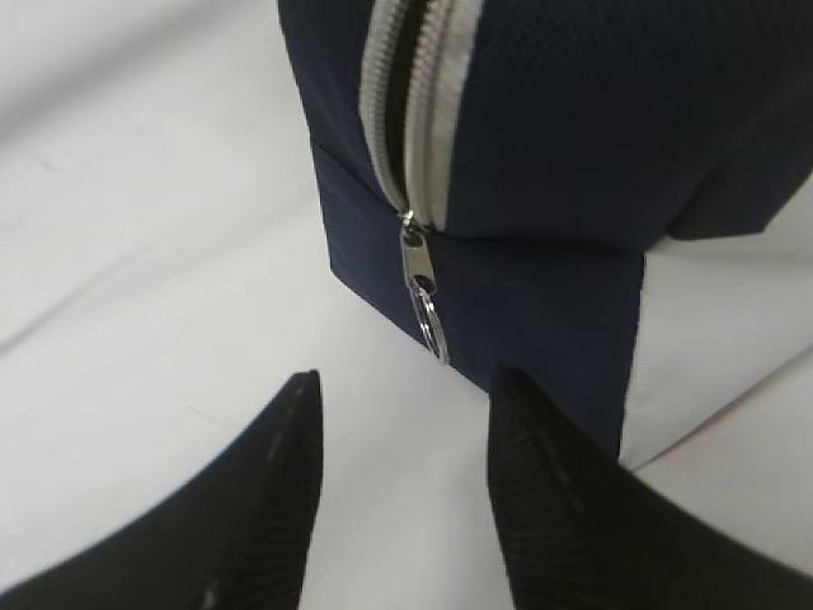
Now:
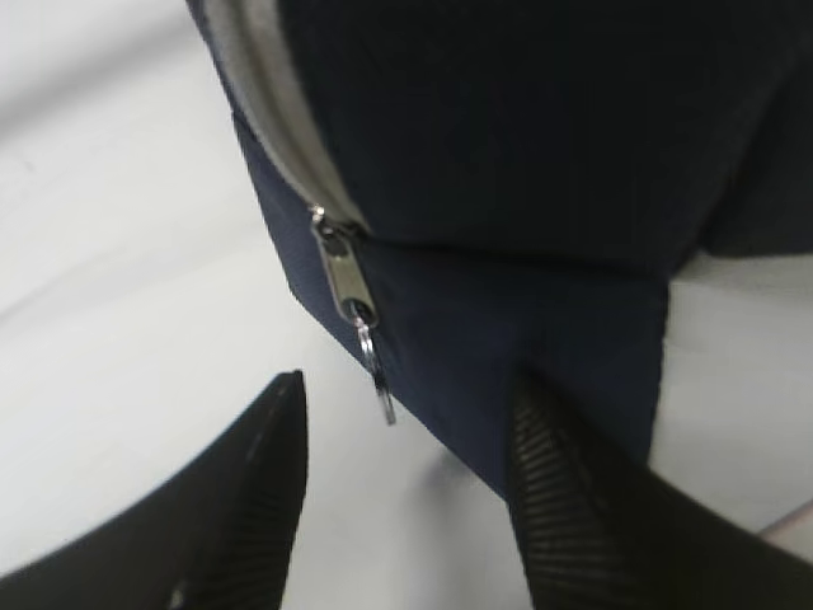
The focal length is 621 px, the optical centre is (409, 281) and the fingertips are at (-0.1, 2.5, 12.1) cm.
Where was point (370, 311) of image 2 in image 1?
[431, 284]
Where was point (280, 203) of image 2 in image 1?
[355, 205]
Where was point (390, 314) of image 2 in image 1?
[445, 286]
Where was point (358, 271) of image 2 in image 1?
[428, 256]
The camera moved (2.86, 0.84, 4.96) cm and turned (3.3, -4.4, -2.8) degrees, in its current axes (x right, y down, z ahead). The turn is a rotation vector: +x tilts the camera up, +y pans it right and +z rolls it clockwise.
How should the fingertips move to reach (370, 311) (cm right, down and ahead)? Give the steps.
Match in image 1: (431, 284)
Lens distortion: small
Without the rotation = (431, 284) rotated by (-3.3, 4.4, 2.8) degrees = (478, 322)
Parallax in x = 478 − 370 = 108 px
Pixels from centre = 478 − 409 = 69 px
Depth = (focal length × move right − pixels from centre × move ahead) / parallax = (621 × 2.86 − 69 × 4.96) / 108 = (1776.06 − 342.24) / 108 = 1433.82 / 108 = 13.3 cm
Right of the camera = (x − centre x) × depth / focal length = (370 − 409) × 13.3 / 621 = -0.8 cm
Down from the camera = (y − centre y) × depth / focal length = (311 − 281) × 13.3 / 621 = 0.6 cm
Offset = (right, down, depth) − fingertips = (-0.8, 0.6, 13.3) − (-0.1, 2.5, 12.1) = (-0.7, -1.9, 1.2) cm
Would the fingertips close on that exact spot? no
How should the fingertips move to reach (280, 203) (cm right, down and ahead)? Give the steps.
Match in image 1: (355, 205)
Lens distortion: small
Without the rotation = (355, 205) rotated by (-3.3, 4.4, 2.8) degrees = (406, 240)
Parallax in x = 406 − 280 = 126 px
Pixels from centre = 406 − 409 = -3 px
Depth = (focal length × move right − pixels from centre × move ahead) / parallax = (621 × 2.86 − (-3) × 4.96) / 126 = (1776.06 − (-14.88)) / 126 = 1790.94 / 126 = 14.2 cm
Right of the camera = (x − centre x) × depth / focal length = (280 − 409) × 14.2 / 621 = -2.9 cm
Down from the camera = (y − centre y) × depth / focal length = (203 − 281) × 14.2 / 621 = -1.8 cm
Offset = (right, down, depth) − fingertips = (-2.9, -1.8, 14.2) − (-0.1, 2.5, 12.1) = (-2.8, -4.3, 2.1) cm
Would the fingertips close on that exact spot? no
